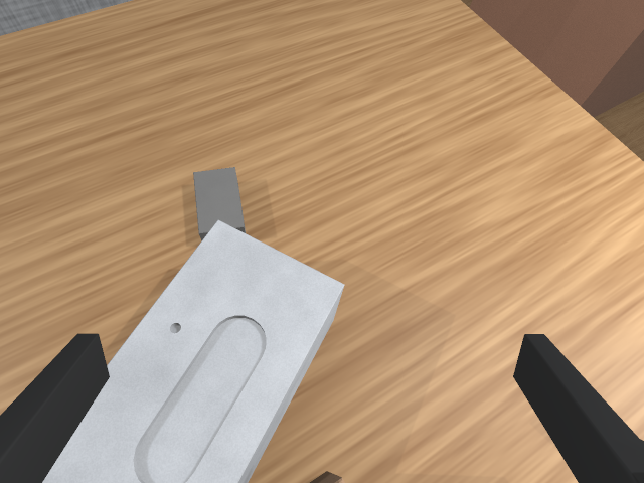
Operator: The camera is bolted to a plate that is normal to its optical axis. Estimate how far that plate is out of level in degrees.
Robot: 28
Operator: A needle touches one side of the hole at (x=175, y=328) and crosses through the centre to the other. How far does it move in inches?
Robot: 0.2
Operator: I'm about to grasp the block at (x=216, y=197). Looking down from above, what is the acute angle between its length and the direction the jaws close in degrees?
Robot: 78
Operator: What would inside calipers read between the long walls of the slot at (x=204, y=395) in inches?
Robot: 1.1
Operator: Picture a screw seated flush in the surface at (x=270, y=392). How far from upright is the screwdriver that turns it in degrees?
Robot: 0
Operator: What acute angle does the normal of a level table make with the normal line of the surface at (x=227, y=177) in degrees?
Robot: 0
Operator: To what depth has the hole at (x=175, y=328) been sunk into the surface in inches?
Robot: 0.2
